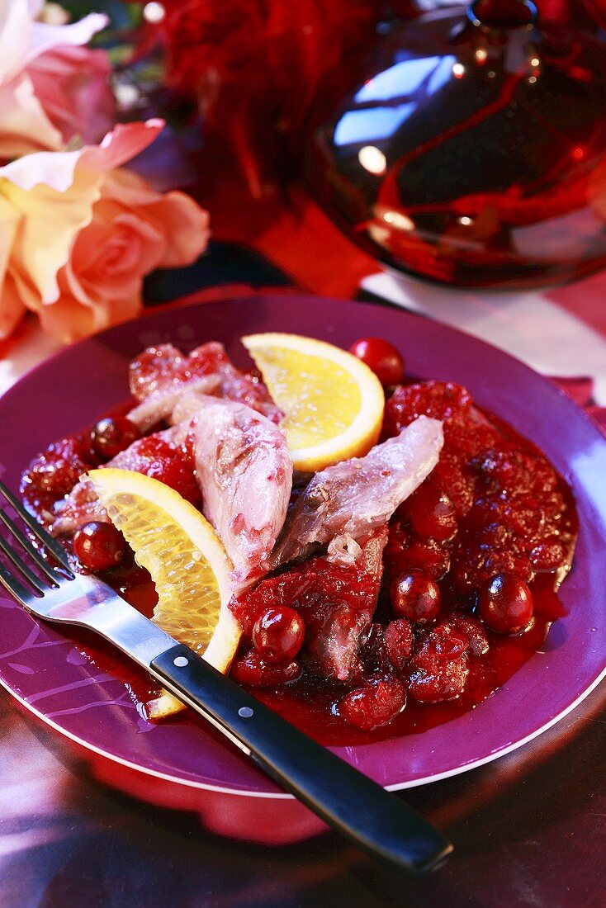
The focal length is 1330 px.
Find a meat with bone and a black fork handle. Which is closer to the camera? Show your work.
Meat with bone: pixel (242, 481), depth ≈ 48.4 cm
Black fork handle: pixel (305, 768), depth ≈ 39.9 cm
Comparison: 39.9 < 48.4
Closer: black fork handle
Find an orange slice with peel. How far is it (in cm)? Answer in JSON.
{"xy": [174, 566], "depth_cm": 47.1}
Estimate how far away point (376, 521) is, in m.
0.480
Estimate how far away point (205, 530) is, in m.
0.481
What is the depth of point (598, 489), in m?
0.516
